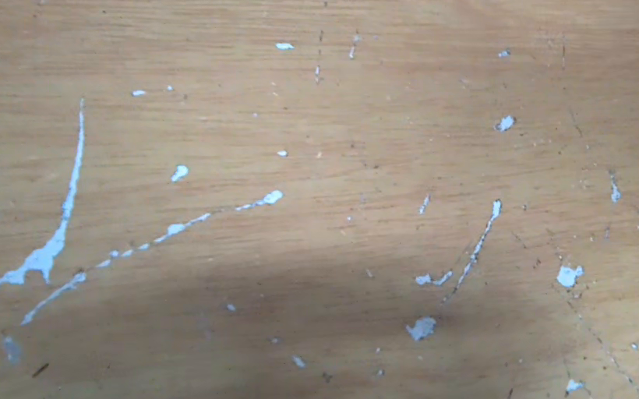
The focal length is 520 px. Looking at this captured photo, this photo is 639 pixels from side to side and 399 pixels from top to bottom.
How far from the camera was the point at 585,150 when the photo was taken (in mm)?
164

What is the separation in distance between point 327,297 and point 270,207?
0.03m

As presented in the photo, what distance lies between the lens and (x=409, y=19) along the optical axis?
18.1 cm

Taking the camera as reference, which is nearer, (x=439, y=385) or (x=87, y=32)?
(x=439, y=385)

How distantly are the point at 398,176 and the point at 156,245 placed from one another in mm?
68

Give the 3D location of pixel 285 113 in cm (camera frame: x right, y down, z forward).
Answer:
(-0.8, -2.4, 17.4)

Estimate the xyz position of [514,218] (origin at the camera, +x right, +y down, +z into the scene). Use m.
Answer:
(0.061, 0.006, 0.159)

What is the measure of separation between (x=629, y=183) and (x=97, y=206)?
0.16 m

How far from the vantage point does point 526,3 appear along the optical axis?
181 mm

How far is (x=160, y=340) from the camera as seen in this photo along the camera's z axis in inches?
6.21

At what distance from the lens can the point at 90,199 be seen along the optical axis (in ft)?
0.56

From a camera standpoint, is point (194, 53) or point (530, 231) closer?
point (530, 231)

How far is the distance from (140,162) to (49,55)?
38mm

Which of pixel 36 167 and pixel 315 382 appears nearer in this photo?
pixel 315 382

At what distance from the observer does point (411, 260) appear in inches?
6.23

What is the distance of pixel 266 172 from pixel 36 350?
0.224 ft

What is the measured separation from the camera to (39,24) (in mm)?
185

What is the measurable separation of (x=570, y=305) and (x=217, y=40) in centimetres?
13.3

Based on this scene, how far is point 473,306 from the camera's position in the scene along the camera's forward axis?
153mm

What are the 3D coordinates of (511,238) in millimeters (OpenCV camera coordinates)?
(60, 12, 158)

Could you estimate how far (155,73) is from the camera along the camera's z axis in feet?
0.59
